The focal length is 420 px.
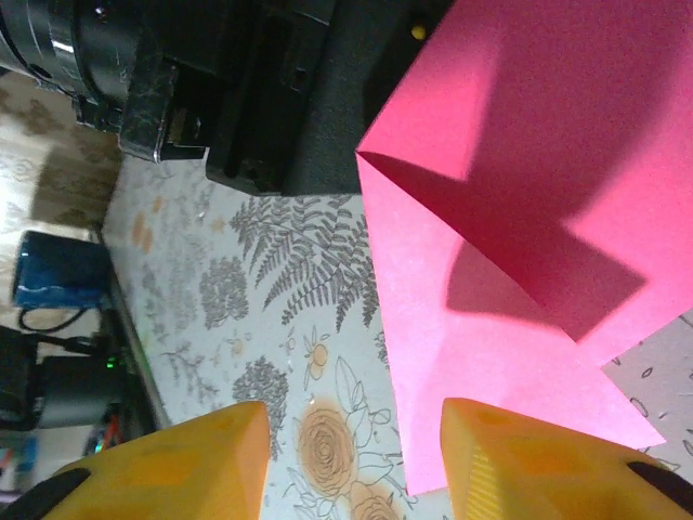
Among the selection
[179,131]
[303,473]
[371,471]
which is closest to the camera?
[179,131]

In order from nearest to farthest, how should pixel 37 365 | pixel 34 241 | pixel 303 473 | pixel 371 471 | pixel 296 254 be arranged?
pixel 371 471 → pixel 303 473 → pixel 296 254 → pixel 37 365 → pixel 34 241

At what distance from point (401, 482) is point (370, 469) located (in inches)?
0.66

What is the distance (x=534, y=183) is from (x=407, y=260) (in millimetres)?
35

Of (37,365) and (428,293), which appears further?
(37,365)

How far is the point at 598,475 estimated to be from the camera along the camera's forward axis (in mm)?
61

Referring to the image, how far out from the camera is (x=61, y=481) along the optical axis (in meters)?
0.06

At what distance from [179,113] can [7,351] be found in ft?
1.16

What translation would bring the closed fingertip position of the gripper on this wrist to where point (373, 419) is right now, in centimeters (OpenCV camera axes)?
(0.9, 3.2, 8.5)

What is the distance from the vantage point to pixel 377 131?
93 mm

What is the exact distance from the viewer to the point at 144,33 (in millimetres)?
87

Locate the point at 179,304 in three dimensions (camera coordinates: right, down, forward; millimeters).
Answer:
(-139, 37, 345)

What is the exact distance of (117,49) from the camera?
0.365ft

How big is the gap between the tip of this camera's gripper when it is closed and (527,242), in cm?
6.2

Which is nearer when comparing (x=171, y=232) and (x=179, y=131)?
(x=179, y=131)

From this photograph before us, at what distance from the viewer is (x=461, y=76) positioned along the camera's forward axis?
0.288ft

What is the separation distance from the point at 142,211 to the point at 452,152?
441 mm

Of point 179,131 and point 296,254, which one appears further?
point 296,254

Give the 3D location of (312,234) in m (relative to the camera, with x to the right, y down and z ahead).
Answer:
(-0.020, -0.014, 0.230)

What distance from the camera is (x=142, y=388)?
0.37 meters

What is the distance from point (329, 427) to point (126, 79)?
0.16 m

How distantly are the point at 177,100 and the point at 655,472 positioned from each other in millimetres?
110

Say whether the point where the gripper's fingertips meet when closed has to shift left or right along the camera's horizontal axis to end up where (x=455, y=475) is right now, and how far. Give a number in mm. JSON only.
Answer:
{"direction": "right", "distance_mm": 20}

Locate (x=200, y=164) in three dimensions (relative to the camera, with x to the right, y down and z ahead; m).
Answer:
(-0.127, -0.081, 0.359)

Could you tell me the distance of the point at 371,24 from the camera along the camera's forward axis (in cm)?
8.8

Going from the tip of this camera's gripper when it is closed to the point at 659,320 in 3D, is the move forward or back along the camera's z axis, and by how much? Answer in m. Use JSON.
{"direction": "forward", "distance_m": 0.017}

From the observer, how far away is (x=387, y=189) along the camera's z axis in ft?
0.32
